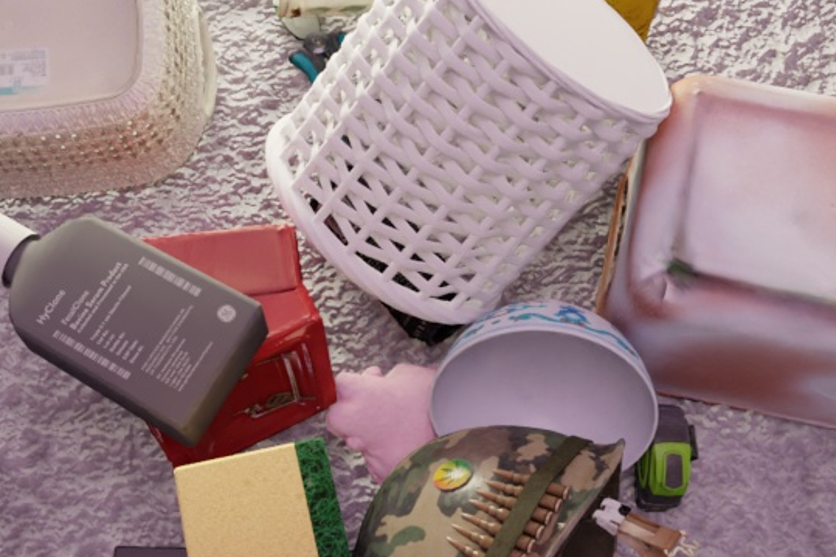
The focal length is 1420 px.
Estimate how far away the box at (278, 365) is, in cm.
91.3
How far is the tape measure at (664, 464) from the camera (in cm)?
93.1
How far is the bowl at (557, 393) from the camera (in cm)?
92.4
